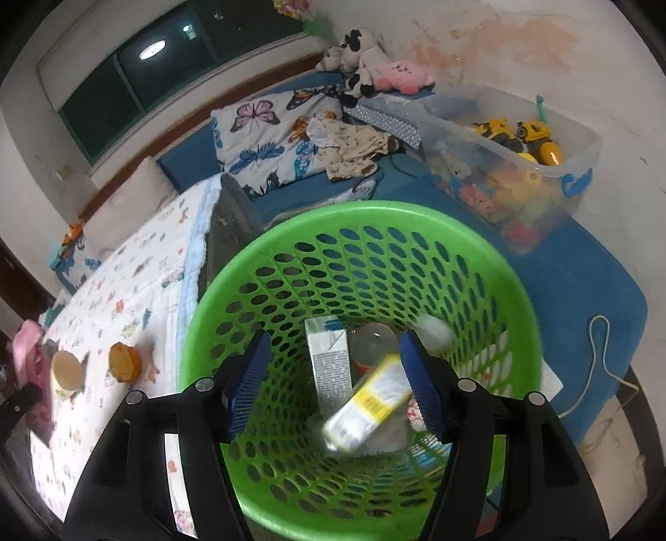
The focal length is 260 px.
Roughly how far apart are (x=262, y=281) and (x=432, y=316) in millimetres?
193

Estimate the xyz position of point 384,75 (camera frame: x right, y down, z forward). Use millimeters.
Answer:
(191, -741, 772)

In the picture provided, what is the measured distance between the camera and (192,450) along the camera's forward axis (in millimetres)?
45

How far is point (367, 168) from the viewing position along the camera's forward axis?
2.651 feet

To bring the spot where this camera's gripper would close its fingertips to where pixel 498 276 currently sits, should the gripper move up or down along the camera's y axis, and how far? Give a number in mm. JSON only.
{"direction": "up", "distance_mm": 31}

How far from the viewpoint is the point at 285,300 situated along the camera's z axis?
0.28m

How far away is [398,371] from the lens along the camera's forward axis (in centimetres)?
21.6

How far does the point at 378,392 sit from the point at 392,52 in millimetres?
1183

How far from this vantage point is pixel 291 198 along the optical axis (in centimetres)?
89.0

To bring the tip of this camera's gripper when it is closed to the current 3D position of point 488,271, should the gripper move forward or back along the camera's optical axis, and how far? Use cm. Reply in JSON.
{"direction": "forward", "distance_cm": 4.0}

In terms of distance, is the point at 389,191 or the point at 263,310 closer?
the point at 263,310

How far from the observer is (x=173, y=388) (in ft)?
0.60

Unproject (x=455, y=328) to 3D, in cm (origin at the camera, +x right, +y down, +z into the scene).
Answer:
(12.6, 6.3, 24.3)

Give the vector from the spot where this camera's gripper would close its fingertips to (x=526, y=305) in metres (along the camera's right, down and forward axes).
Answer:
(0.127, -0.012, 0.006)

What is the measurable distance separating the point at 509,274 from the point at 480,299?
40 mm

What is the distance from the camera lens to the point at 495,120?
0.41 m

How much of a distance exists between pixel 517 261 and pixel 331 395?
471 millimetres

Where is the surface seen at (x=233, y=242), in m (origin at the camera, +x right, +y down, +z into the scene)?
(-0.169, -0.044, 0.405)

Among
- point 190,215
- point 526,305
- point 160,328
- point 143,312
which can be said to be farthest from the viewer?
point 190,215

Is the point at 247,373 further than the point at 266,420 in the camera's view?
No

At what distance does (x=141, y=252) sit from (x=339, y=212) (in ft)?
1.33

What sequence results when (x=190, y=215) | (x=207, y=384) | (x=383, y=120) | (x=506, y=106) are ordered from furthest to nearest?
1. (x=383, y=120)
2. (x=506, y=106)
3. (x=190, y=215)
4. (x=207, y=384)

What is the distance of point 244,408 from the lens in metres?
0.08

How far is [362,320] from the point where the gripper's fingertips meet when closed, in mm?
232

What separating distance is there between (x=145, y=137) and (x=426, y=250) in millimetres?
2076

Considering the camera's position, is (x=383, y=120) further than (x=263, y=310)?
Yes

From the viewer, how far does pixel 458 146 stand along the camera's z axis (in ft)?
1.52
